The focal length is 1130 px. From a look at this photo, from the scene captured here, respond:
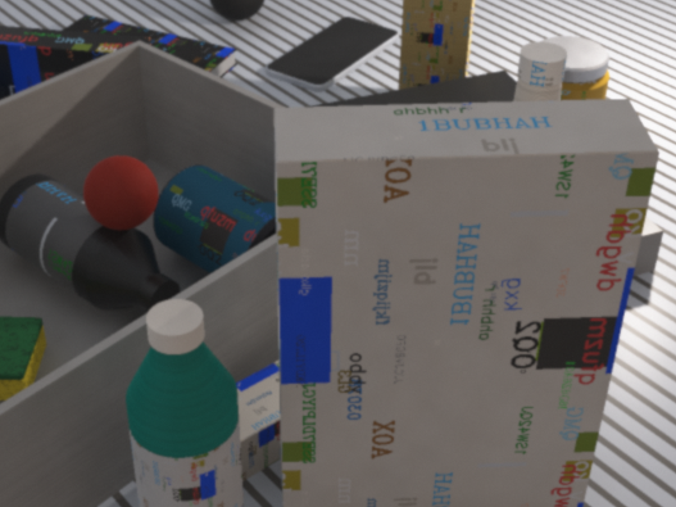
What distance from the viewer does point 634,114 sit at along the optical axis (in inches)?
23.23

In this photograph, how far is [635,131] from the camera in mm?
576

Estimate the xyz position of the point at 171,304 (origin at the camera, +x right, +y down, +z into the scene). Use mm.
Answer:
(-89, 27, 599)

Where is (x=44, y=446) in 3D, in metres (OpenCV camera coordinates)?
(-0.173, 0.113, 0.658)

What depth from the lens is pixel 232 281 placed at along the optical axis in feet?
2.408

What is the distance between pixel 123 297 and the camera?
0.839m

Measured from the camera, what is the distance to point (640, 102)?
116.2 centimetres

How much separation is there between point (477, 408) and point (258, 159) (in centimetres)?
36.2

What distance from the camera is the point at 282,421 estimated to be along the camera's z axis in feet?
2.147

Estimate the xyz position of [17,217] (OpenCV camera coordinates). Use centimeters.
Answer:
(-25.3, -2.8, 88.1)

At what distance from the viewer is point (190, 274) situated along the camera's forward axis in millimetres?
915

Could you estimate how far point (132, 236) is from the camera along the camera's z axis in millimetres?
849

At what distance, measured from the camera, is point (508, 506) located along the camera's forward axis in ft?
2.335
